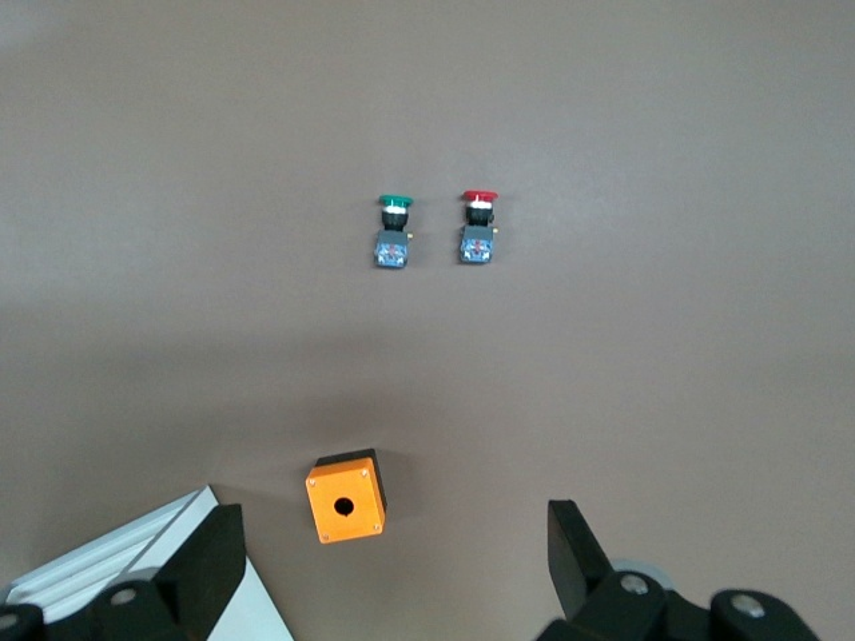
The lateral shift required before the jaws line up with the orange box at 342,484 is 8.3 centimeters left.
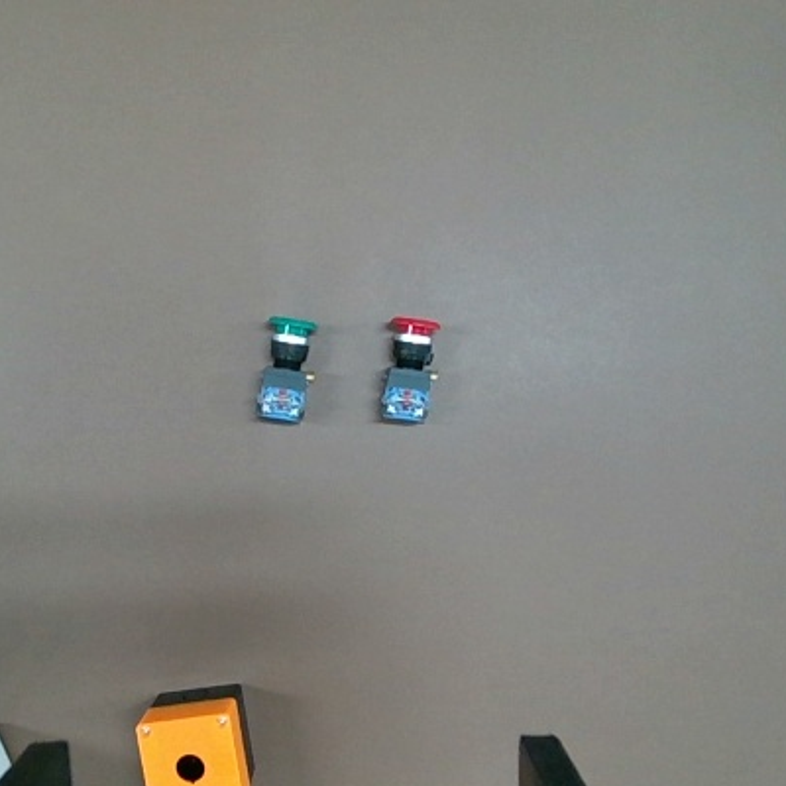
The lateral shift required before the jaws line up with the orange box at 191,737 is 10.2 centimeters left.
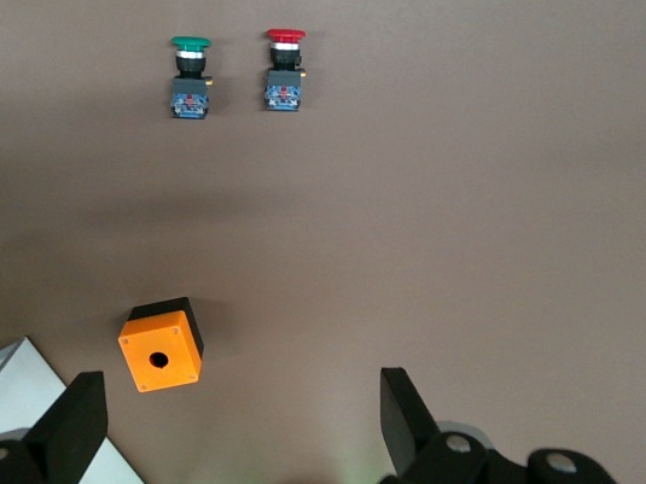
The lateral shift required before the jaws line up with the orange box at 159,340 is 11.3 centimeters left.
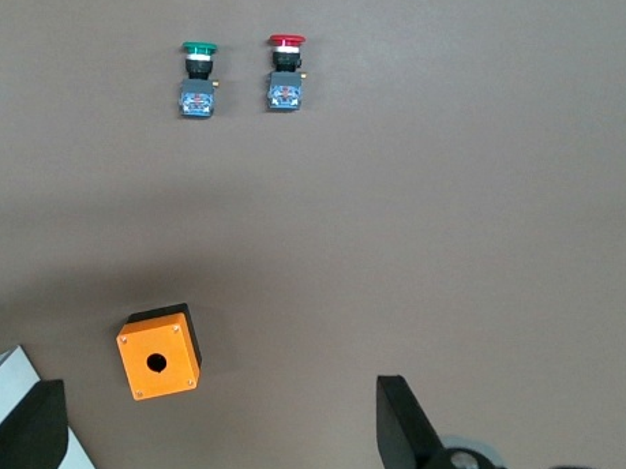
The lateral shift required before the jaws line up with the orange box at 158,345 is 9.2 centimeters left.
